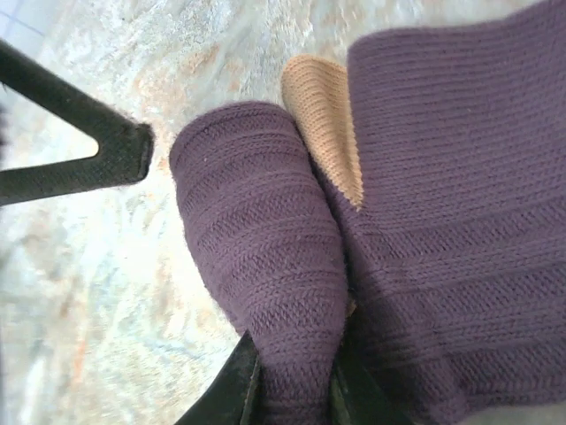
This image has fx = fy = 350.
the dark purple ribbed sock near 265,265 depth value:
7.4cm
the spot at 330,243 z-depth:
8.0cm
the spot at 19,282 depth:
29.1cm
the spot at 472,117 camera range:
8.3cm
